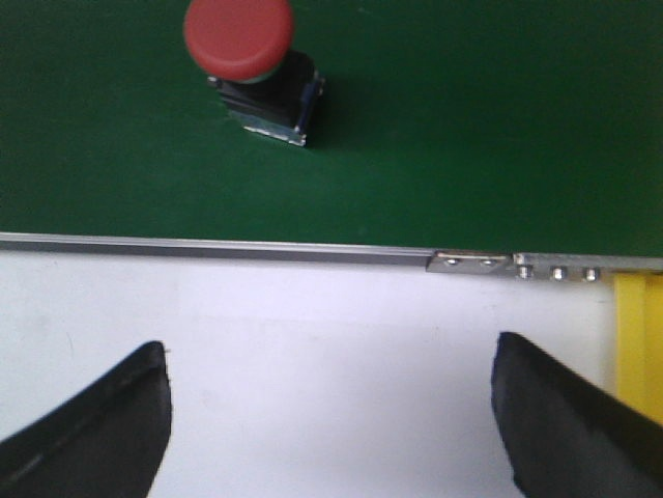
whats the distance to the red button from the gripper fingers
(Unit: centimetres)
About 10.9 cm.

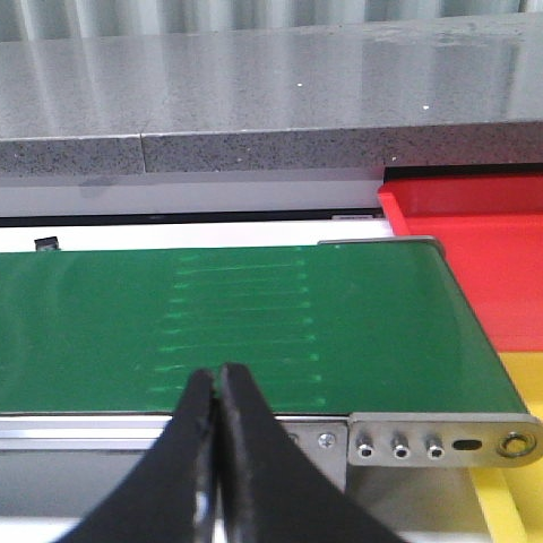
whats the distance to the yellow plastic tray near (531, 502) from the gripper fingers
(Unit: centimetres)
About 22.9 cm.

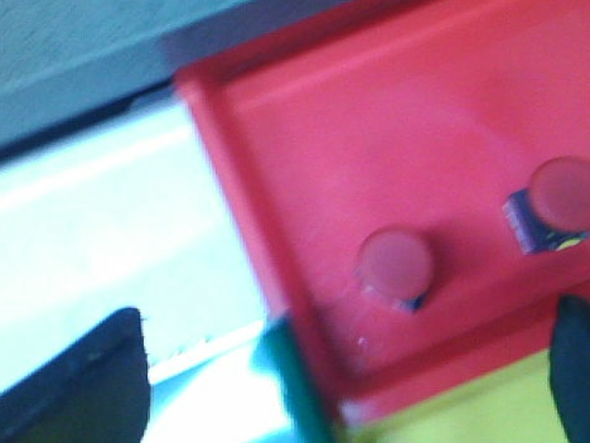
whats the distance to the red button near (569, 191) from the gripper fingers
(Unit: centimetres)
About 21.1 cm.

